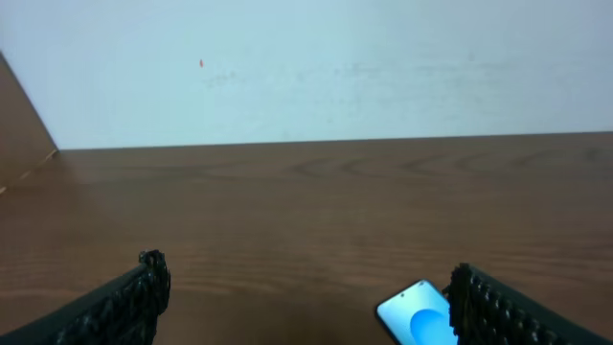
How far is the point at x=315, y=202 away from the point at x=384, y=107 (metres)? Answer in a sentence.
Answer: The straight-line distance between the point at x=315, y=202 and the point at x=384, y=107 is 0.244 metres.
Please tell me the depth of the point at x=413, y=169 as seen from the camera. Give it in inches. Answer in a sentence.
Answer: The distance from the camera to the point at x=413, y=169 is 21.4 inches.
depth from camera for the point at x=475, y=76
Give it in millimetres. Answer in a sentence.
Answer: The depth of the point at x=475, y=76 is 558 millimetres.
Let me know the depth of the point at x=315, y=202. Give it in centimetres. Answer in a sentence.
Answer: The camera is separated from the point at x=315, y=202 by 48.2 centimetres.
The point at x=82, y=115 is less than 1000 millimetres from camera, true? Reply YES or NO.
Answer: YES
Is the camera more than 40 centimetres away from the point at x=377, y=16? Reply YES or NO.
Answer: YES
